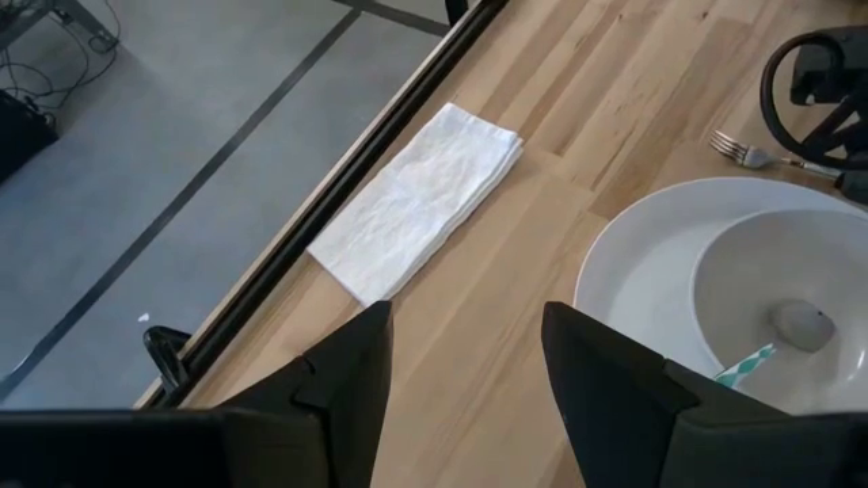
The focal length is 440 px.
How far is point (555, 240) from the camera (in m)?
0.42
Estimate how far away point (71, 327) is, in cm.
164.0
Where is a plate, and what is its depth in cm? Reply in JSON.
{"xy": [648, 244], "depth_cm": 39.8}
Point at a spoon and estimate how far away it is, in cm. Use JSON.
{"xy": [803, 326], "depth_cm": 31.8}
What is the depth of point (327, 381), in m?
0.07
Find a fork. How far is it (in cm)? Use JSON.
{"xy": [752, 157], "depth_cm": 41.3}
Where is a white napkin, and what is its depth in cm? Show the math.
Position in the image: (389, 229)
Edge pixels: (341, 281), (490, 124)
Size in pixels = sqrt((490 - 341)**2 + (281 - 124)**2) = 216 px
True size ~ 23.4 cm
Distance from the camera = focal length * true size / size in pixels = 440 * 23.4 / 216 = 47.7 cm
